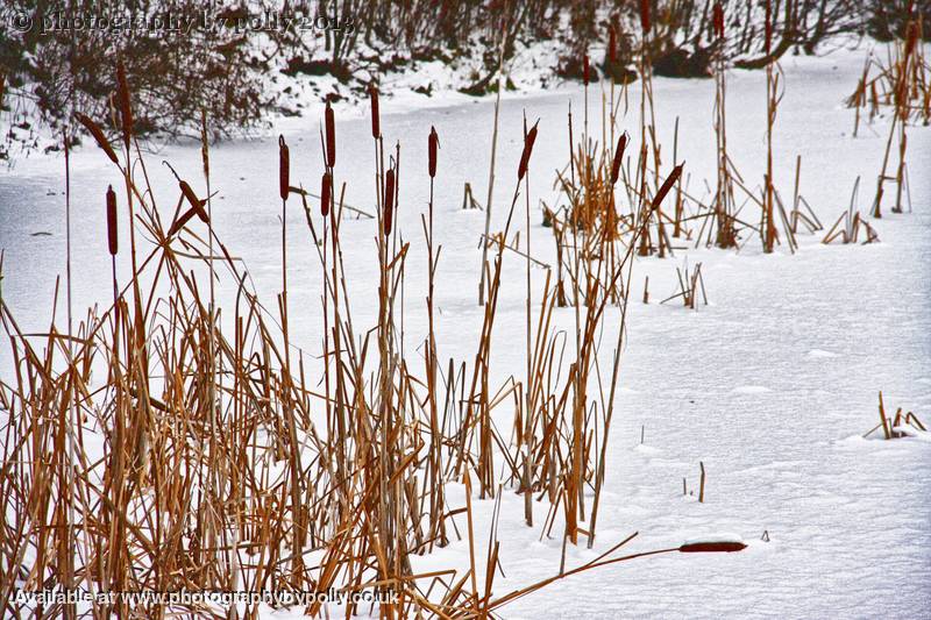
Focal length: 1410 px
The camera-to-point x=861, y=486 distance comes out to 403 centimetres.
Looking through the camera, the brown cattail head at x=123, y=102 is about 306 centimetres away.
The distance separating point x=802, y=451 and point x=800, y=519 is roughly 54 centimetres.
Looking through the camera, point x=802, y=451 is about 435 centimetres away.
